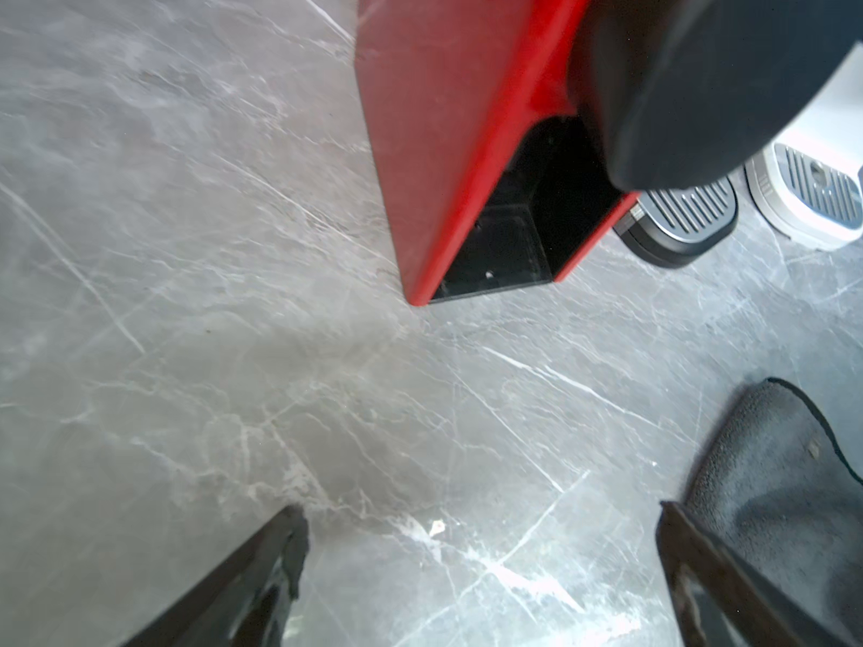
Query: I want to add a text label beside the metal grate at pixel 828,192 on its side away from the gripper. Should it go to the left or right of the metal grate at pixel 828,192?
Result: right
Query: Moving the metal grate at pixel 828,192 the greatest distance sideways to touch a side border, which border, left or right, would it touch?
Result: left
